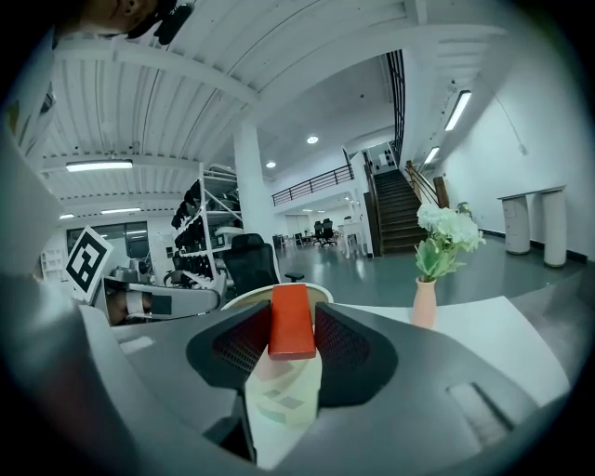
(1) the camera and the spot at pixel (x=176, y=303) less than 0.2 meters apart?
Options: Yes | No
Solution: Yes
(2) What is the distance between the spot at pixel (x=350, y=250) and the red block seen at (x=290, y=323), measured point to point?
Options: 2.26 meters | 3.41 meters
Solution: 3.41 meters
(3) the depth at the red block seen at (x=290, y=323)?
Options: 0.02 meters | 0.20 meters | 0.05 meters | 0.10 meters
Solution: 0.10 meters
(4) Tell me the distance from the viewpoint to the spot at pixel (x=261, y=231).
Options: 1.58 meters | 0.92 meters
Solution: 1.58 meters
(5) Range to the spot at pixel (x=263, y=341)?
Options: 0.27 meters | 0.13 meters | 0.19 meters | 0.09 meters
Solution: 0.09 meters
